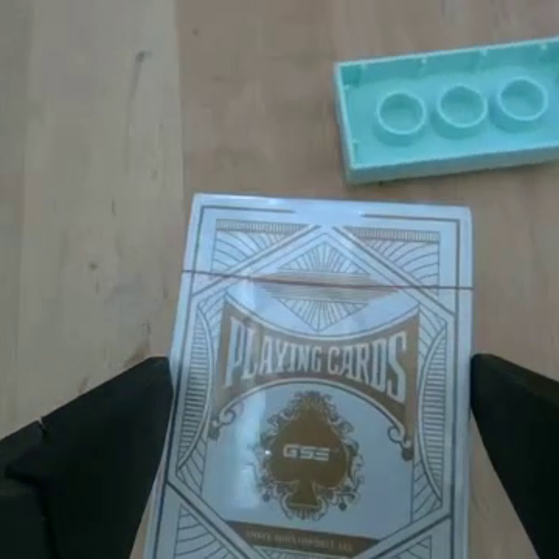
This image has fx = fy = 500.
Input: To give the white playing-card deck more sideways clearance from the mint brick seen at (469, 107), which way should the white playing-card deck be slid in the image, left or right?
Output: left
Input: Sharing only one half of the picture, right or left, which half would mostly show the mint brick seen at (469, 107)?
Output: right
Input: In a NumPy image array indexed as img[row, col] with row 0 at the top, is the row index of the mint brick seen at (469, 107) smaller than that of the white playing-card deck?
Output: yes
